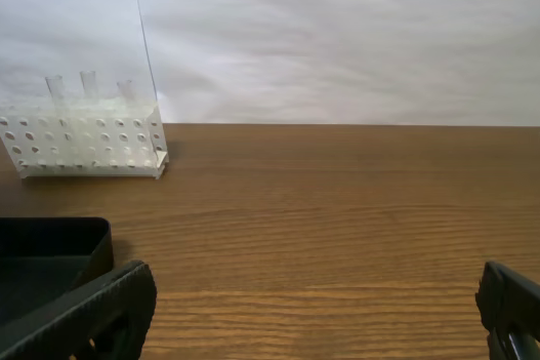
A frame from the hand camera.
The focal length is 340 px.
gripper lateral delta to the black tray at (51, 255): left by 27 cm
the black tray at (51, 255) distance along gripper axis: 14 cm
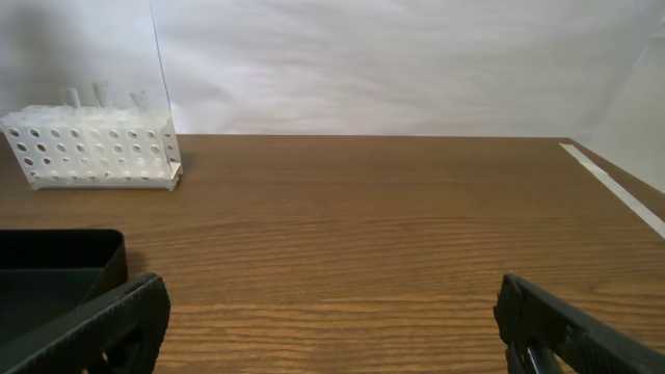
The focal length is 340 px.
gripper lateral delta to the black tray at (63, 265): left by 27 cm
the black tray at (63, 265) distance along gripper axis: 14 cm
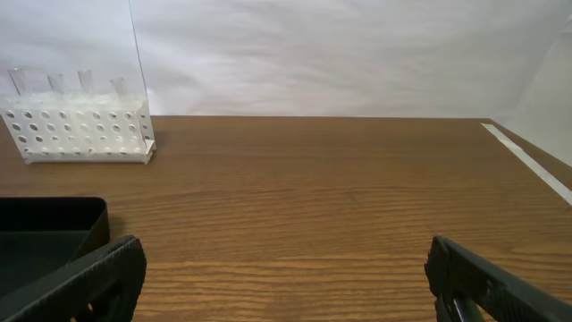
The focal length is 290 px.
gripper lateral delta to the black tray at (54, 228): left by 27 cm
the black tray at (54, 228) distance along gripper axis: 14 cm
